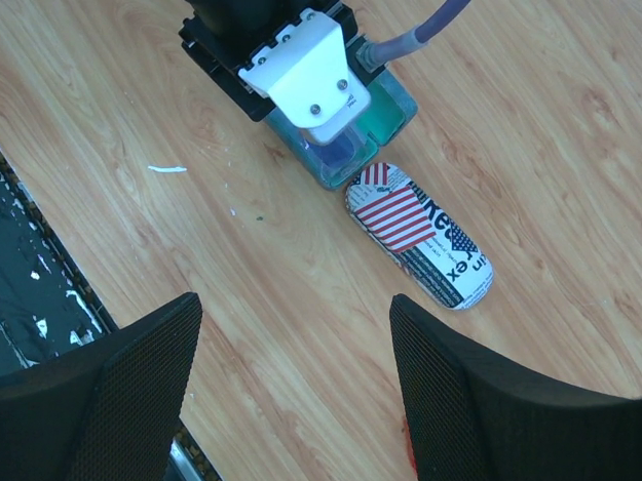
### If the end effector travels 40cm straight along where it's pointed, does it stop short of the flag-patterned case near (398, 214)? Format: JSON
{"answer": false}

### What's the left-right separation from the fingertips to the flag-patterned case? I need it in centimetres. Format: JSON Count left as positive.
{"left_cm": -8.3}

